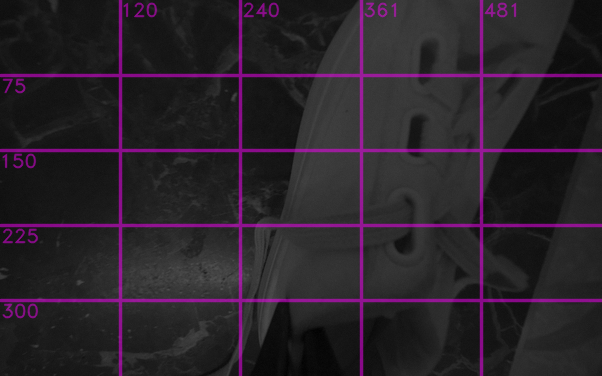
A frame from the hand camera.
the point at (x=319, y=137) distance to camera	9.6 cm.
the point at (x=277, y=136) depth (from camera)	13.7 cm.
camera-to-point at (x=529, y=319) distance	18.3 cm.
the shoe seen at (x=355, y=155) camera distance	8.7 cm.
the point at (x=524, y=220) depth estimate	16.2 cm.
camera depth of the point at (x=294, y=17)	12.4 cm.
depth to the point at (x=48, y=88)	12.2 cm.
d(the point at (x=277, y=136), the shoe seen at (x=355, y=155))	6.4 cm.
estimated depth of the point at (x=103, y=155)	13.2 cm.
